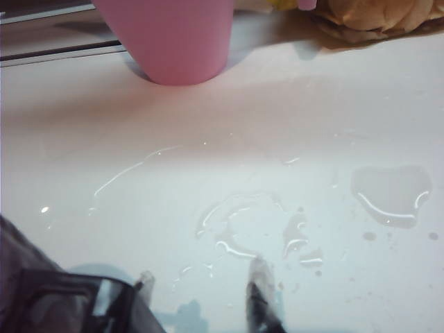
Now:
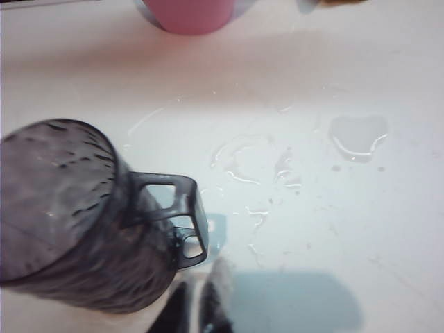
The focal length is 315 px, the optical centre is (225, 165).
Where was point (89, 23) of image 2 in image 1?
[72, 79]
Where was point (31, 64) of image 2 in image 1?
[1, 119]
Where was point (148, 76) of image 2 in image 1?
[128, 128]
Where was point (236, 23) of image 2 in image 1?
[231, 72]
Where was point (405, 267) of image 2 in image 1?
out of view
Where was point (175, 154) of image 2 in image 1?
[151, 219]
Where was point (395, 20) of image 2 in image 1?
[411, 62]
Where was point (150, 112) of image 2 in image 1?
[125, 167]
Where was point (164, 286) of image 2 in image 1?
out of view
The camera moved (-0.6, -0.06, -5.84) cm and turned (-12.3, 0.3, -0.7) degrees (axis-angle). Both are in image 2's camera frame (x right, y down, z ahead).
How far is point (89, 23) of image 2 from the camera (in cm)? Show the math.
Same point in image 1: (72, 79)
Lens distortion: small
With the camera's turn undone = (72, 79) rotated by (12.3, -0.3, 0.7) degrees = (58, -2)
Shift in x = 58 − 89 = -31 px
Pixels from centre = 58 − 225 = -167 px
Depth = (focal length × move right − pixels from centre × move ahead) ÷ shift = (315 × (-0.6) − (-167) × (-5.84)) ÷ (-31) = (-189 − 975.28) ÷ (-31) = -1164.28 ÷ (-31) = 37.6 cm
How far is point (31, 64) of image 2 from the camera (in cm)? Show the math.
Same point in image 1: (1, 119)
Lens distortion: small
With the camera's turn undone = (1, 119) rotated by (12.3, -0.3, 0.7) degrees = (-14, 43)
Shift in x = -14 − 31 = -45 px
Pixels from centre = -14 − 225 = -239 px
Depth = (focal length × move right − pixels from centre × move ahead) ÷ shift = (315 × (-0.6) − (-239) × (-5.84)) ÷ (-45) = (-189 − 1395.76) ÷ (-45) = -1584.76 ÷ (-45) = 35.2 cm
